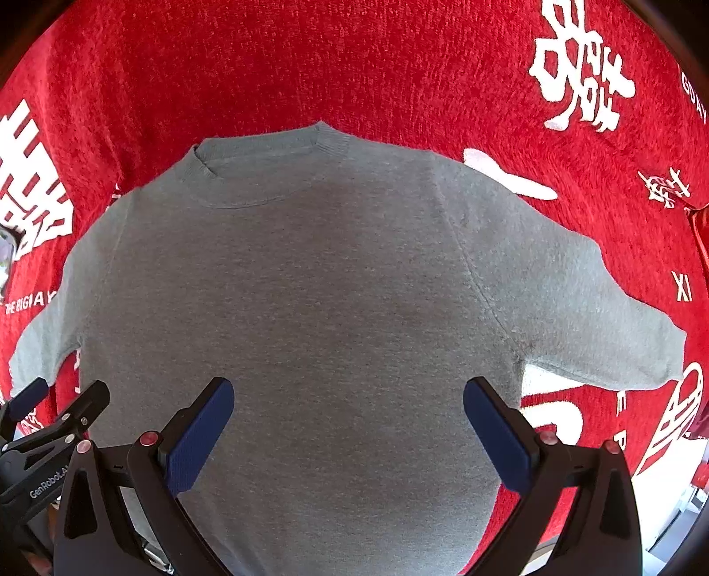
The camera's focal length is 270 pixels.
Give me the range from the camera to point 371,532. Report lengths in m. 0.146 metres
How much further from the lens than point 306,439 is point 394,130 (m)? 0.053 metres
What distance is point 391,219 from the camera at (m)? 0.206 metres
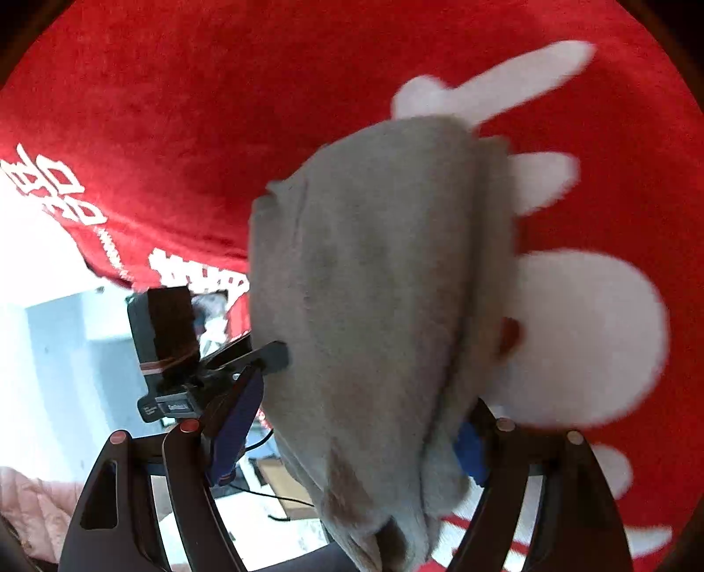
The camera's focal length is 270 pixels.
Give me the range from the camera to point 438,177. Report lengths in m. 0.081 metres
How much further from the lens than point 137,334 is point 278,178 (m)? 0.056 metres
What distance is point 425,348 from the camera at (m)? 0.088 metres
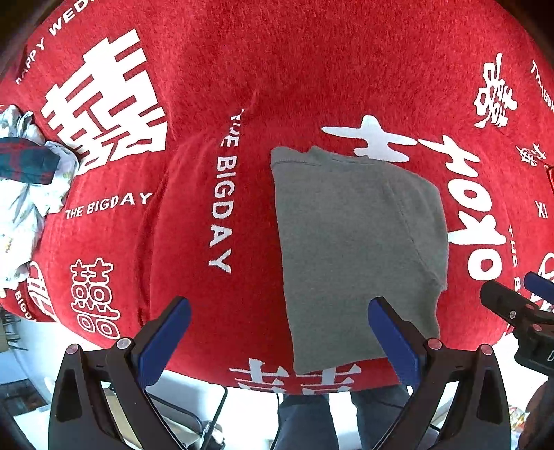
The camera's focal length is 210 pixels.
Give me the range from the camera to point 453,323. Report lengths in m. 0.253 metres
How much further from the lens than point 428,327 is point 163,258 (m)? 0.114 metres
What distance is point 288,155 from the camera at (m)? 0.301 metres
